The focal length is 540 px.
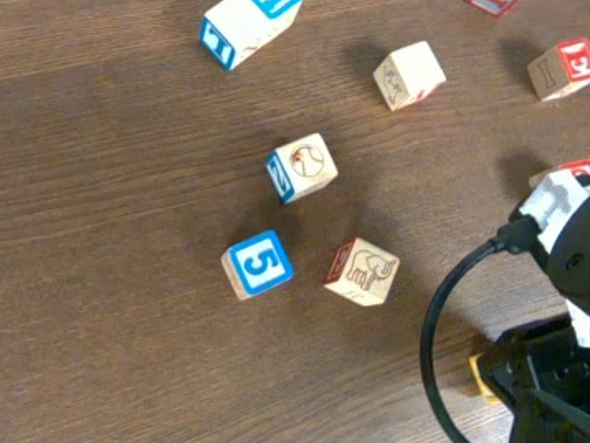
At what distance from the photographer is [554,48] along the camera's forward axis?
1.321ft

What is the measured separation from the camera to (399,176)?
37.8 centimetres

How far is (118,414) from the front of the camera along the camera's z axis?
0.296 metres

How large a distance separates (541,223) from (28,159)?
28.5 centimetres

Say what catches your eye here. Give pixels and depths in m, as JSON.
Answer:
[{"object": "brown drawing", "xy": [361, 271], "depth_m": 0.321}]

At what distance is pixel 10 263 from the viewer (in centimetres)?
29.8

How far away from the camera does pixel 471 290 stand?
0.373 metres

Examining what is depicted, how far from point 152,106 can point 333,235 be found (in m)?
0.144

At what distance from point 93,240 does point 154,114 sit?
0.090m

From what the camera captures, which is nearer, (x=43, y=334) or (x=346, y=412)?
(x=43, y=334)

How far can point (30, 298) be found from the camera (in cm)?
29.7

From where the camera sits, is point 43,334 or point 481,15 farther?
point 481,15

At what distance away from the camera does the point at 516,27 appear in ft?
1.428

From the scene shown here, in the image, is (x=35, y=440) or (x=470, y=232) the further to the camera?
(x=470, y=232)

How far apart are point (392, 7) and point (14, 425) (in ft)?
1.233

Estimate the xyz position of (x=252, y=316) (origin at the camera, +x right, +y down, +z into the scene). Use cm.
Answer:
(-2.7, 5.9, 32.9)

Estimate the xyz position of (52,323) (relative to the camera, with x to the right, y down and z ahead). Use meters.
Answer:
(-0.140, 0.058, 0.297)

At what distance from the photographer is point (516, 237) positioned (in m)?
0.272
